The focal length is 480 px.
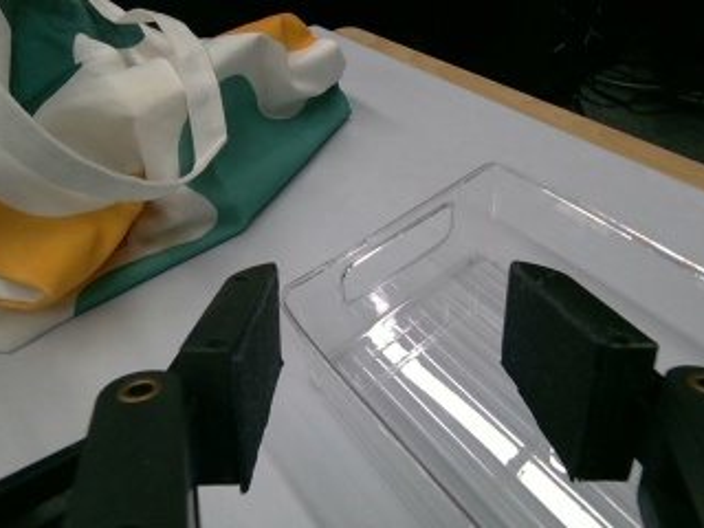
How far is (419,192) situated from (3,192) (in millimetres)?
282

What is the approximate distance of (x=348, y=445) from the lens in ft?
0.849

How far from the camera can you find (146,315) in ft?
1.082

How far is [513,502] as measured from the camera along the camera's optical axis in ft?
0.759

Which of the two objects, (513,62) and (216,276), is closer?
(216,276)

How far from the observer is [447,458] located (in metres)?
0.249

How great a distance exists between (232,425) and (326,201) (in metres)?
0.335

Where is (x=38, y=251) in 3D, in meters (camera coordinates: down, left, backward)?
(-0.007, 0.183, -0.278)

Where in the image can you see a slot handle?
(397,251)

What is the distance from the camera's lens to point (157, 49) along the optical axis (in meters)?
0.359

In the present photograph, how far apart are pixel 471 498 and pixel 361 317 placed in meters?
0.123

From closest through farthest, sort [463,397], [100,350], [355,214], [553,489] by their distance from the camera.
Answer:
[553,489]
[463,397]
[100,350]
[355,214]

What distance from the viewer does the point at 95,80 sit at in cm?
31.1

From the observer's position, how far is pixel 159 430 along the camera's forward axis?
0.058 meters

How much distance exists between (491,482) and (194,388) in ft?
0.699

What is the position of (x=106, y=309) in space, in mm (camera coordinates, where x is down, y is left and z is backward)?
(32, 173, -337)

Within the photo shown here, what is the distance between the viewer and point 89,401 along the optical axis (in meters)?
0.290

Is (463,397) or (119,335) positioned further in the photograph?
(119,335)
